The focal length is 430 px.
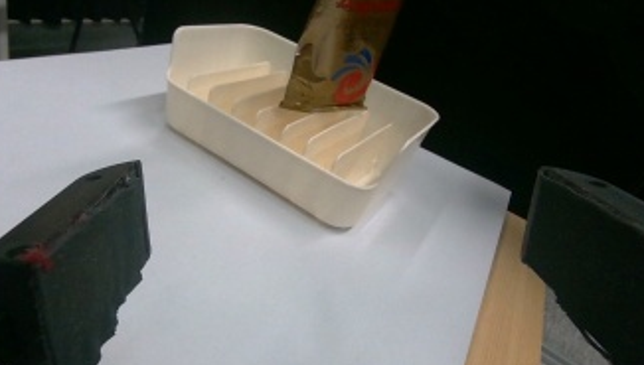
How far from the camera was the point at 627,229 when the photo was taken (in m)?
0.071

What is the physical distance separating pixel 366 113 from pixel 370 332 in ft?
0.741

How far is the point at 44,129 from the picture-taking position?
0.342m

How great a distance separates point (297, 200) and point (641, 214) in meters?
0.295

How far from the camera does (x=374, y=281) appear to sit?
322mm

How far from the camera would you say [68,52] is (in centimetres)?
194.8

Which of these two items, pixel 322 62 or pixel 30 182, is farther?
pixel 322 62

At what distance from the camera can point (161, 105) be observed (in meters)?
0.442

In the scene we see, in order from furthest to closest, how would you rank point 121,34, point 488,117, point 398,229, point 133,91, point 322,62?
point 121,34 → point 488,117 → point 133,91 → point 398,229 → point 322,62

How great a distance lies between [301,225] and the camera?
0.349 meters

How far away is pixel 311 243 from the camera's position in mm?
336

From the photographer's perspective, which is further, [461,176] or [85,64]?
[461,176]

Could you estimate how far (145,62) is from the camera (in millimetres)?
526

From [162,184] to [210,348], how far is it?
15.1 cm

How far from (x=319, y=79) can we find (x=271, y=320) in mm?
193

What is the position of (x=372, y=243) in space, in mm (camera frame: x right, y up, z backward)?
(41, -51, -363)

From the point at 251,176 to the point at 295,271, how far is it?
0.110m

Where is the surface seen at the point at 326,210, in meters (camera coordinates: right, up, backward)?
(0.003, -0.022, -0.348)

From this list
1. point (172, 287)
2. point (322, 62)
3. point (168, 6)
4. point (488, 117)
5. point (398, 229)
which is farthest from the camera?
point (168, 6)

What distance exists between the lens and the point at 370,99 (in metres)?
0.437

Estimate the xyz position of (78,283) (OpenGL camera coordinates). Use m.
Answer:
(-0.038, -0.016, -0.065)

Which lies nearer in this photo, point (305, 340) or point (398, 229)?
point (305, 340)

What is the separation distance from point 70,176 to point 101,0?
2466mm
